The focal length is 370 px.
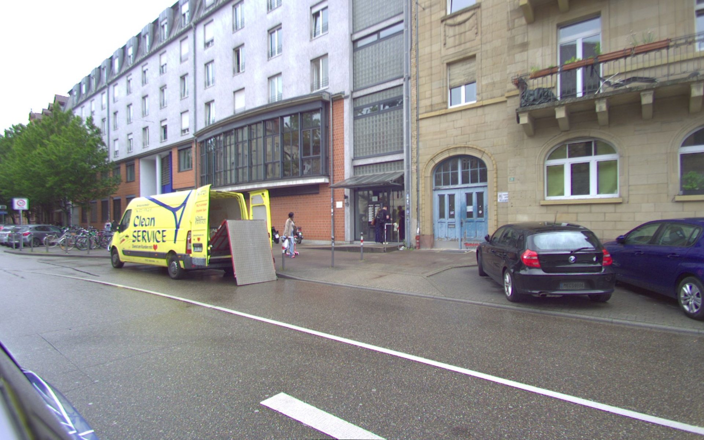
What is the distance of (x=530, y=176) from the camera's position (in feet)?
40.1

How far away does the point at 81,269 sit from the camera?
13.0 meters

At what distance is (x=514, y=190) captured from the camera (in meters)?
12.5

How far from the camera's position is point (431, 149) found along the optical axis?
1493cm

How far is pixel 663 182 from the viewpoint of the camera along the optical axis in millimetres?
10051

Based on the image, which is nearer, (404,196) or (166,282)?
(166,282)

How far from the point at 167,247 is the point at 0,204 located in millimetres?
56446

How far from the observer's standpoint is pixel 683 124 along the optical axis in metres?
9.75

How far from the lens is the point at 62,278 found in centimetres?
1054

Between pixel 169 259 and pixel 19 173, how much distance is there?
35509mm

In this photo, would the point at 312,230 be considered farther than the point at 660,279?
Yes

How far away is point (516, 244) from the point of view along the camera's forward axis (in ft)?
25.1

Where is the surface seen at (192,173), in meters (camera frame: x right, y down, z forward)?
(-11.60, -3.29, 27.48)

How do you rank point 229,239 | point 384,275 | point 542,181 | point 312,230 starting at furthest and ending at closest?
point 312,230, point 542,181, point 384,275, point 229,239

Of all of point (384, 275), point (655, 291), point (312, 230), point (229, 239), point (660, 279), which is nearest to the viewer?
point (660, 279)

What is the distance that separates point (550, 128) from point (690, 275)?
7.24 meters

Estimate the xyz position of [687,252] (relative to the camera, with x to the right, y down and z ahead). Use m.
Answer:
(5.35, 0.51, 5.74)

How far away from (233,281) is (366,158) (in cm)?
961

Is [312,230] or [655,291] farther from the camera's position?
[312,230]

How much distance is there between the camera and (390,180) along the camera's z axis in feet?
49.3

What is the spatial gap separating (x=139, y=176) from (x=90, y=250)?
16.3 metres

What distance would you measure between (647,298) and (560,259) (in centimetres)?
208

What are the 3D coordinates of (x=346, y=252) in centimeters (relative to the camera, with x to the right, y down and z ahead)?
(0, 135, 1529)
